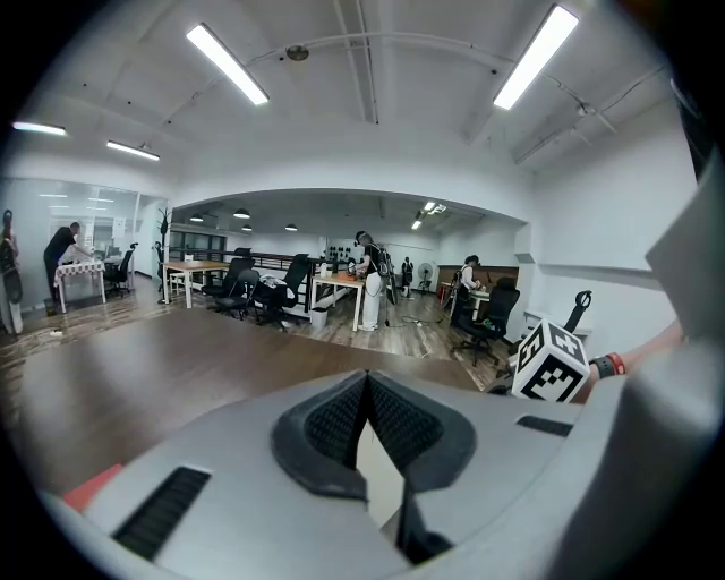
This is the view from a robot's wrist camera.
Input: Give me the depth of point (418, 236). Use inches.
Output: Point (418, 236) is at a depth of 188.9 in.
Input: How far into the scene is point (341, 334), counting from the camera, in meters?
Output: Looking through the camera, point (341, 334) is about 2.302 m away.
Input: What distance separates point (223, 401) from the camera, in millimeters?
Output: From the lens, point (223, 401) is about 245 mm away.
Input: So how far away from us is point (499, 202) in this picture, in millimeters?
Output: The estimated depth of point (499, 202) from the camera is 1997 mm.
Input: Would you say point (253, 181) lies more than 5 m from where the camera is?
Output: No
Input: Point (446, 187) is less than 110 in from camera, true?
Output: Yes
